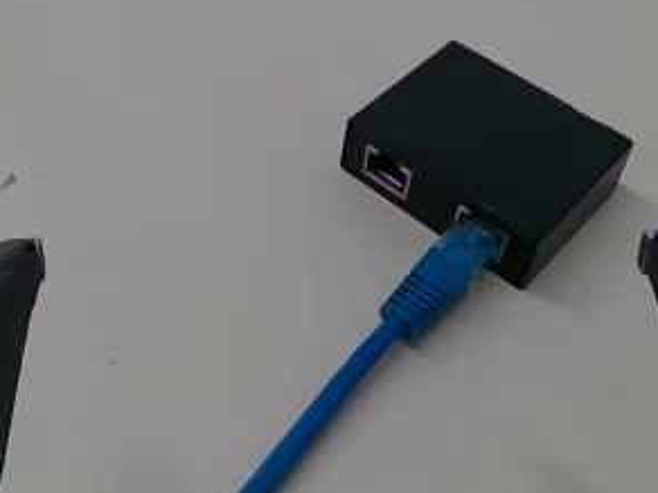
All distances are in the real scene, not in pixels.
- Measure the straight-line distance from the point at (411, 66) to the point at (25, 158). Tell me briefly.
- roughly 108 millimetres
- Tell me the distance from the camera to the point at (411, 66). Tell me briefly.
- Depth: 248 millimetres.
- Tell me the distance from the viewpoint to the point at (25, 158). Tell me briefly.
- Roughly 216 millimetres from the viewpoint.
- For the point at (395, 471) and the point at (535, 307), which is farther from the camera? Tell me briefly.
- The point at (535, 307), by depth.
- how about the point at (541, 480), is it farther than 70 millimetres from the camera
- yes
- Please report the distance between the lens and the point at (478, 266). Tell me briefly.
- Looks like 196 millimetres.
